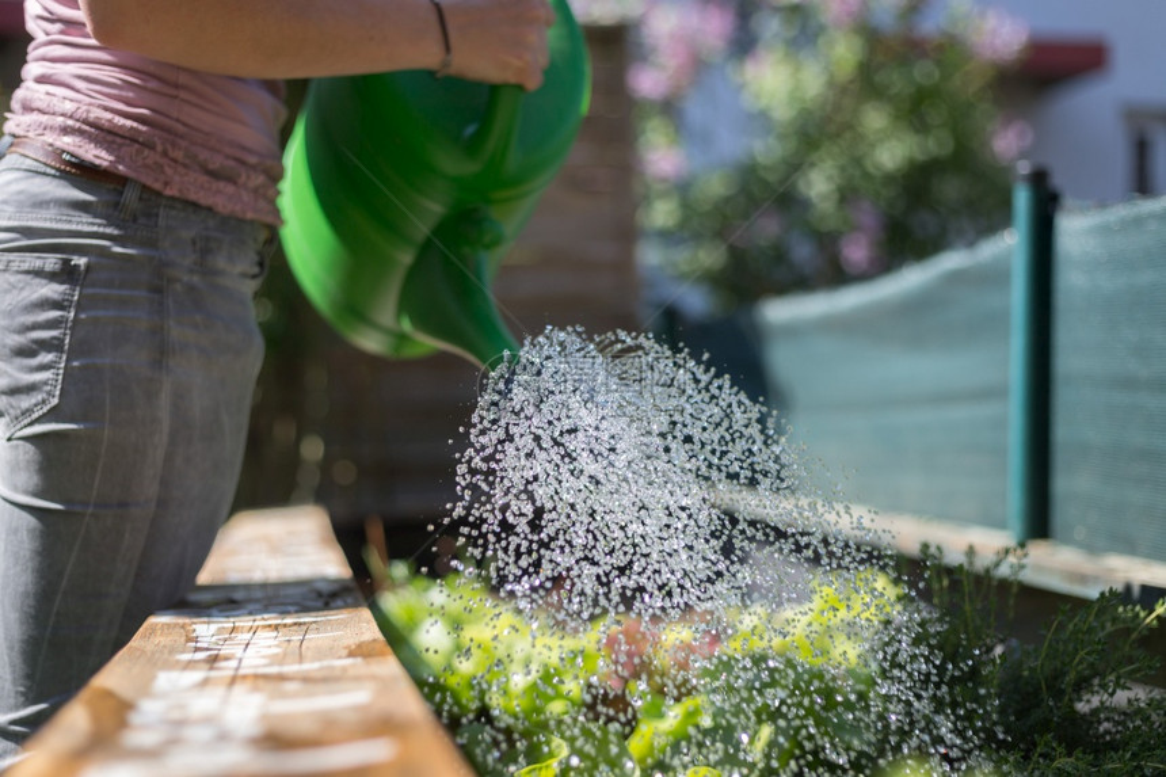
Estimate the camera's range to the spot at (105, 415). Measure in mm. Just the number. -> 1921
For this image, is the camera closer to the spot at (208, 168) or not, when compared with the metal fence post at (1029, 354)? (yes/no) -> Yes.
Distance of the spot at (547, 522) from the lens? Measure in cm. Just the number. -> 175.1
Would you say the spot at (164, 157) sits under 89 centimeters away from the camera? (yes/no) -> No.
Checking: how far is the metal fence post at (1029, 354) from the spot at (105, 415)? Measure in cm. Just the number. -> 165.9
